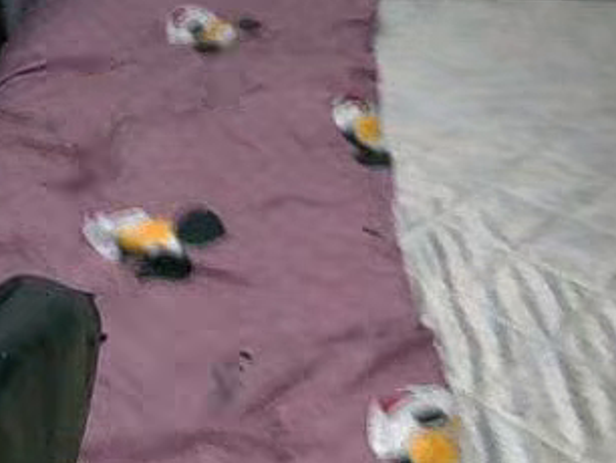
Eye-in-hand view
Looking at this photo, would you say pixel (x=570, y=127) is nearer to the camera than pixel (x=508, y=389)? No.
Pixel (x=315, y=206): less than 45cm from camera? No.
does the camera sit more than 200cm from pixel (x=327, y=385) No.
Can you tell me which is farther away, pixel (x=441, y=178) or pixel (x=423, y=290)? Between pixel (x=441, y=178) and pixel (x=423, y=290), the more distant from the lens is pixel (x=441, y=178).
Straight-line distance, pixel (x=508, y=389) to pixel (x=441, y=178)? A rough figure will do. A straight line from pixel (x=508, y=389) to pixel (x=441, y=178) would be 32cm long.
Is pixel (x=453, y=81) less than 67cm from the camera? No.
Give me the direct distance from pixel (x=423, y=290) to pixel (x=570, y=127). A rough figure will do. Pixel (x=423, y=290) and pixel (x=570, y=127) sit about 39cm from each other.
